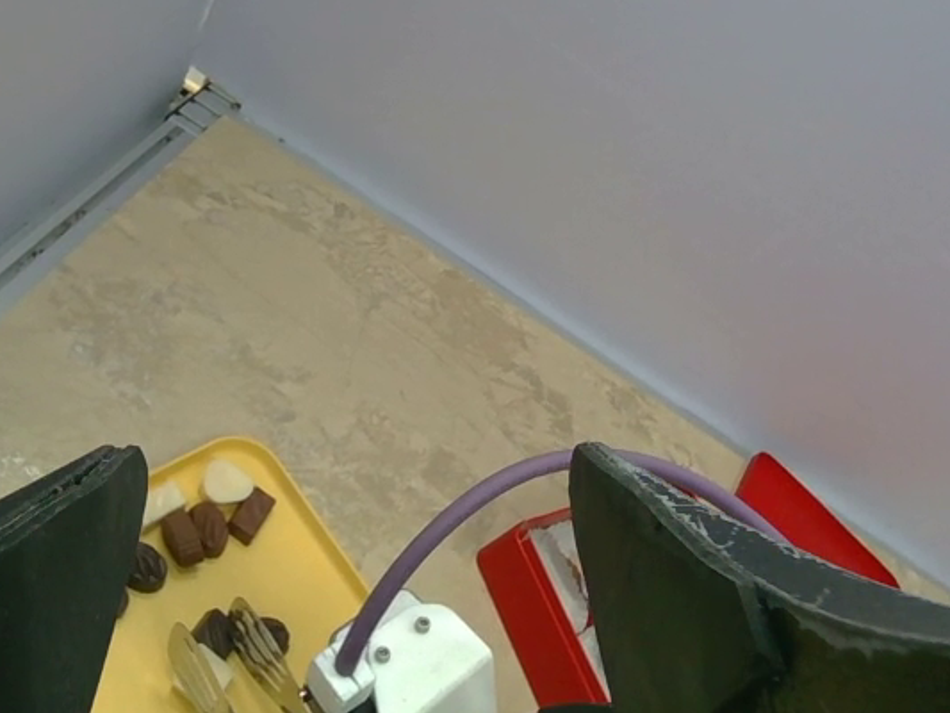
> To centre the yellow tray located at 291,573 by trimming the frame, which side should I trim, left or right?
right
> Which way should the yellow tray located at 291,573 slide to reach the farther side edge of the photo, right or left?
right
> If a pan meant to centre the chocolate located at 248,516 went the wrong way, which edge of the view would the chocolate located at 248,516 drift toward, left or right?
left
